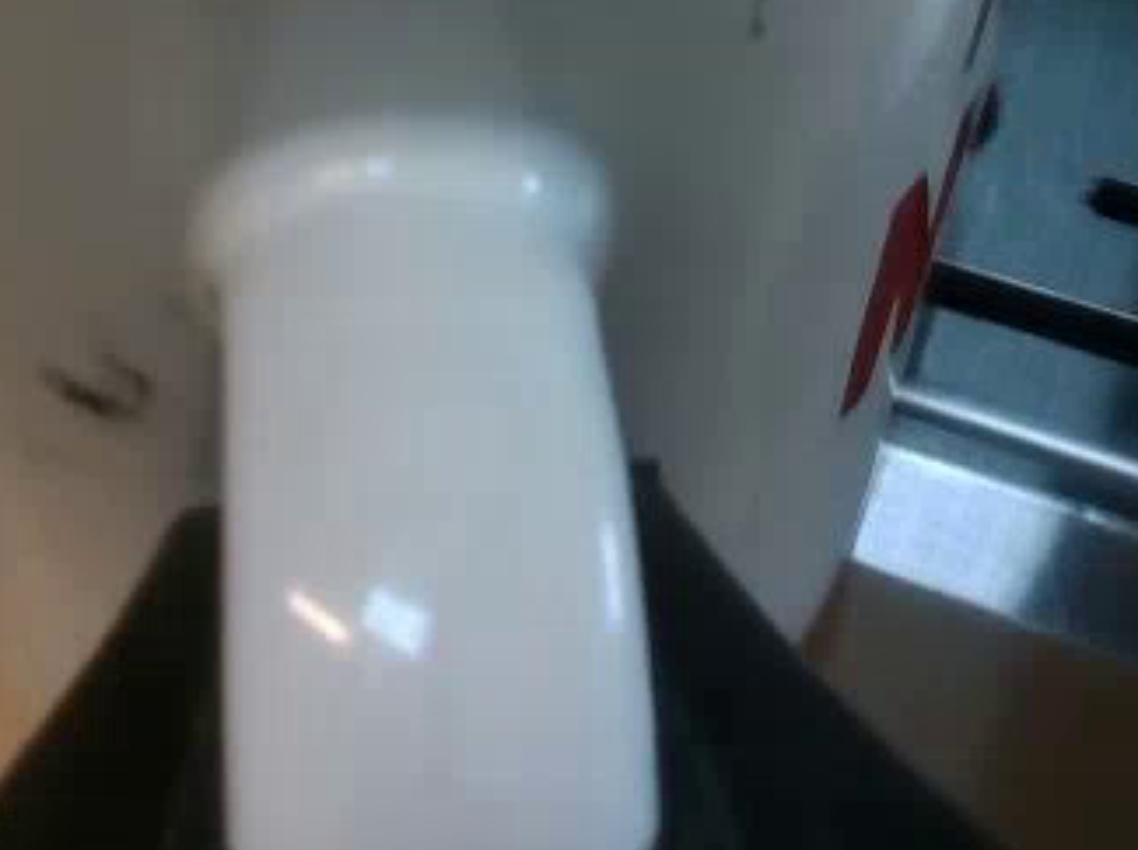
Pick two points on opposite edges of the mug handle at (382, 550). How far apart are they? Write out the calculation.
Physical span ≈ 1.7 cm
Edge pixels: (223, 558), (636, 538)
Apparent span = √((636 − 223)² + (558 − 538)²) = 413 px
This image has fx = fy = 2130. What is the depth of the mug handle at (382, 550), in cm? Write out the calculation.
Distance from the camera = focal length × physical span / apparent span = 2130 × 1.7 / 413 = 8.8 cm
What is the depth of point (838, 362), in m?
0.142
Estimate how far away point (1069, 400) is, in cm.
19.7
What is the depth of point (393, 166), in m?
0.098
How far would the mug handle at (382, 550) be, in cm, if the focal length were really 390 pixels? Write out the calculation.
Distance from the camera = focal length × physical span / apparent span = 390 × 1.7 / 413 = 1.6 cm
